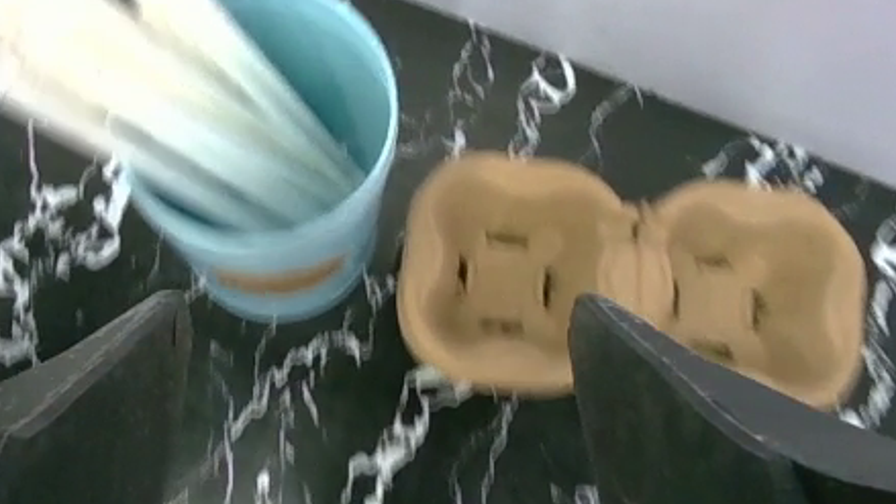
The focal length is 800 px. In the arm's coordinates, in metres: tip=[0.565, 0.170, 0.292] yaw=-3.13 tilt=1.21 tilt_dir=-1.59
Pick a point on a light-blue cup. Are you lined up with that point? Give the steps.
Light-blue cup: pixel (294, 272)
Spot straight below the gripper: (347, 425)
Gap right in the picture ~ -0.023 m
Gap up in the picture ~ 0.051 m
Picture right, in the arm's axes = (cos(yaw), sin(yaw)) = (cos(-3.13), sin(-3.13)) = (-1.000, -0.012)
Picture up, in the arm's axes = (-sin(yaw), cos(yaw)) = (0.012, -1.000)
Move = gap right * picture right + gap up * picture up = -0.023 * (-1.000, -0.012) + 0.051 * (0.012, -1.000) = (0.024, -0.051) m
New position = tip + move = (0.565, 0.170) + (0.024, -0.051) = (0.589, 0.119) m
Distance to move = sqrt(0.024**2 + (-0.051)**2) = 0.056 m
Lined up (within 0.02 m)? 0.056 >= 0.02, so no
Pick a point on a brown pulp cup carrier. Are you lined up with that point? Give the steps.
Brown pulp cup carrier: pixel (743, 272)
Spot straight below the gripper: (347, 425)
Gap right in the picture ~ 0.203 m
Gap up in the picture ~ 0.074 m
Picture right, in the arm's axes = (cos(yaw), sin(yaw)) = (cos(-3.13), sin(-3.13)) = (-1.000, -0.012)
Picture up, in the arm's axes = (-sin(yaw), cos(yaw)) = (0.012, -1.000)
Move = gap right * picture right + gap up * picture up = 0.203 * (-1.000, -0.012) + 0.074 * (0.012, -1.000) = (-0.202, -0.076) m
New position = tip + move = (0.565, 0.170) + (-0.202, -0.076) = (0.363, 0.094) m
Distance to move = sqrt((-0.202)**2 + (-0.076)**2) = 0.216 m
Lined up (within 0.02 m)? 0.216 >= 0.02, so no
